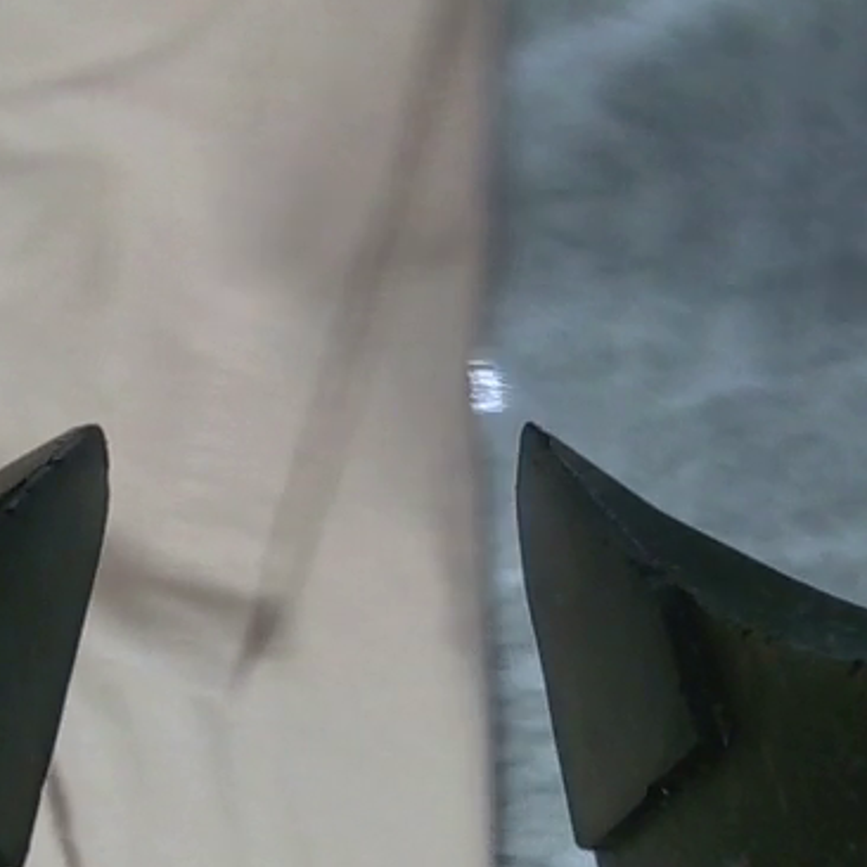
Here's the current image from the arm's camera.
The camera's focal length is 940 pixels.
Report the depth value at the tan cloth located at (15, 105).
A. 19.7 cm
B. 80.4 cm
C. 39.8 cm
A. 19.7 cm
Horizontally speaking, is the tan cloth right of the tool tip?
A. Yes
B. No
B. No
